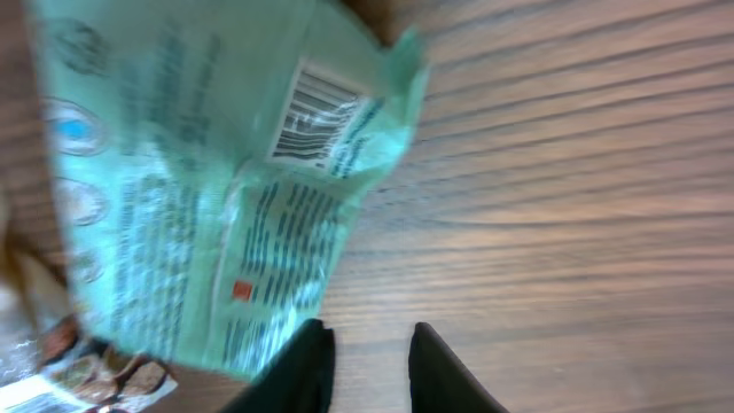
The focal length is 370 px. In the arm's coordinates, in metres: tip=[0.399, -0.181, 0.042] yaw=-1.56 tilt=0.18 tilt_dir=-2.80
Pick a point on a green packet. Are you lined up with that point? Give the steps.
Green packet: pixel (233, 104)
Spot straight below the gripper: (358, 230)
Gap right in the image ≈ -0.027 m
Gap up in the image ≈ 0.054 m
Image right, in the arm's axes = (cos(yaw), sin(yaw)) = (cos(-1.56), sin(-1.56)) = (0.011, -1.000)
Image up, in the arm's axes = (-sin(yaw), cos(yaw)) = (1.000, 0.011)
Move = gap right × image right + gap up × image up = -0.027 × (0.011, -1.000) + 0.054 × (1.000, 0.011) = (0.054, 0.028) m
New position = tip + move = (0.399, -0.181) + (0.054, 0.028) = (0.453, -0.153) m
Distance to move = √(0.054² + 0.028²) = 0.061 m
Lined up (within 0.02 m)? 0.061 ≥ 0.02, so no
